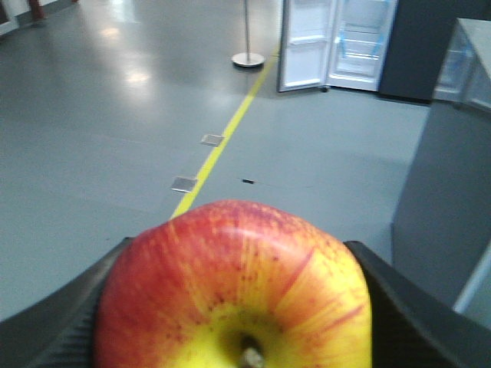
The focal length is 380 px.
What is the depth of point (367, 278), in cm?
9.6
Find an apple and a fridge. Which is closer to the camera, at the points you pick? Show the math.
Apple: pixel (235, 284), depth ≈ 8.4 cm
Fridge: pixel (334, 40), depth ≈ 261.3 cm
Depths: 8.4 < 261.3
Closer to the camera: apple
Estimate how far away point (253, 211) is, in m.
0.096
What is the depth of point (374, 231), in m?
1.707
